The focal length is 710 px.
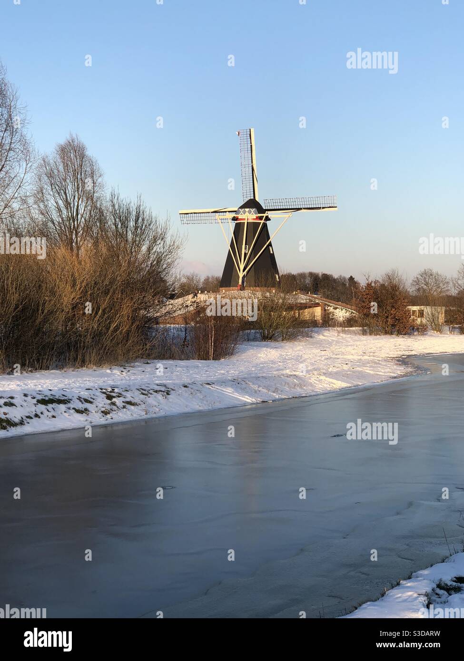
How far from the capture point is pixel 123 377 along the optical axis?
73.9 ft

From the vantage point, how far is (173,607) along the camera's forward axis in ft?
17.1

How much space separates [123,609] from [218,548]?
1.64m

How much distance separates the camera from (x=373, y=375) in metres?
27.9

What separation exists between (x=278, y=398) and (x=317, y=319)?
45.0 metres

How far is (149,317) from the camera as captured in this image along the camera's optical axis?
101 feet

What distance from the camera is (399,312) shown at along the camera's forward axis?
60.3m

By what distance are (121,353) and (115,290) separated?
2424mm

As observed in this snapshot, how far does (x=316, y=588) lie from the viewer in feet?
18.2

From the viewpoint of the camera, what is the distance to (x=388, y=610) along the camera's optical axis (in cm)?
480

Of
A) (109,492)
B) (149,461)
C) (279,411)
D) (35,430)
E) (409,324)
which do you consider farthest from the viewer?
(409,324)

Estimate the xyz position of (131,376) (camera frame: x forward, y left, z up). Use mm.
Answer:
(22906, 3238, -1489)

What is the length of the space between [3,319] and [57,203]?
2951 centimetres

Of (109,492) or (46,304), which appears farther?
(46,304)

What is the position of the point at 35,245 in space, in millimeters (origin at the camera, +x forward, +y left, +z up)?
(26312, 7229, 3132)

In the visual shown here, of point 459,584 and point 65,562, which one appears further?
point 65,562

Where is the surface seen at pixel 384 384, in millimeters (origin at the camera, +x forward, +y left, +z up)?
(24734, -5278, -1872)

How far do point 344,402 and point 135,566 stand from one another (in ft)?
45.5

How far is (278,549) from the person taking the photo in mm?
6625

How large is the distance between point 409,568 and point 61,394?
1192 centimetres

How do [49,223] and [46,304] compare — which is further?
[49,223]

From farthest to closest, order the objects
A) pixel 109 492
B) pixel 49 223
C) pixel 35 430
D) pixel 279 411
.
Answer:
pixel 49 223 > pixel 279 411 > pixel 35 430 > pixel 109 492

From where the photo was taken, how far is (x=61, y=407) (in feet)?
51.9
